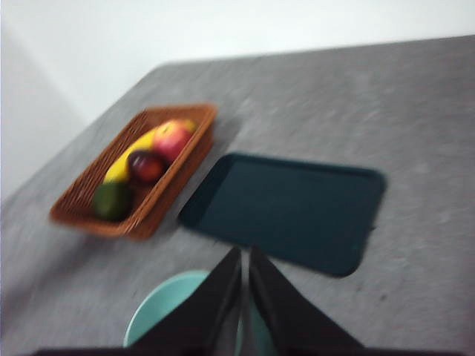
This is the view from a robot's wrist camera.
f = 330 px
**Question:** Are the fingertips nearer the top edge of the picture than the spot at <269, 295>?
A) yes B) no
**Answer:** A

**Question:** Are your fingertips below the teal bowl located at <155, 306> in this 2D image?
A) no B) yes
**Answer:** A

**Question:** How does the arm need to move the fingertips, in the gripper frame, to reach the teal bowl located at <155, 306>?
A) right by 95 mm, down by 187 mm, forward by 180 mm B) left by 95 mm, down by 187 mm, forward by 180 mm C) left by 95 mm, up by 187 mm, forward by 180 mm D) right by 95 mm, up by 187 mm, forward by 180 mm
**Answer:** B

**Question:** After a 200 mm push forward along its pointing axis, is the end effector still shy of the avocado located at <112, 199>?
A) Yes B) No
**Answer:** A

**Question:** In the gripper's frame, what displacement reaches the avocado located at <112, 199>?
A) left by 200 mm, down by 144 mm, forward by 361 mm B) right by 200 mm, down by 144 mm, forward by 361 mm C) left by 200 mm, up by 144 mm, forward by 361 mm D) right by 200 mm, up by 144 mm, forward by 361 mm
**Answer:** A

